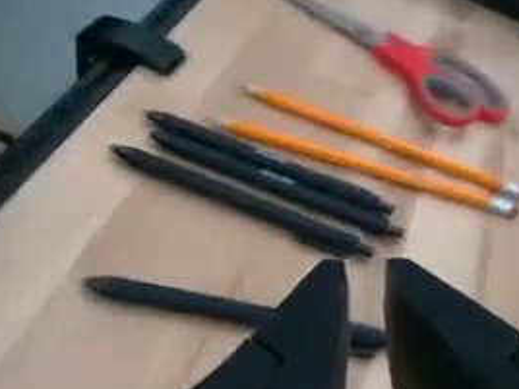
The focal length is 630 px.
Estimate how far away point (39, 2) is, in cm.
158.6
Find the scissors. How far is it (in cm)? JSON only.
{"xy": [456, 93], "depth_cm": 42.4}
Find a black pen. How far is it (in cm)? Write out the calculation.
Pixel: (312, 233)
Opposite edges: (113, 152), (368, 254)
Size in the image = √((368 - 113)² + (254 - 152)²) = 275 px
Actual size ≈ 14.0 cm
Depth = focal length · actual size / size in the image = 630 · 14.0 / 275 = 32.1 cm
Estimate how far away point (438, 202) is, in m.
0.36
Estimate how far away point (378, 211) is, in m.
0.34
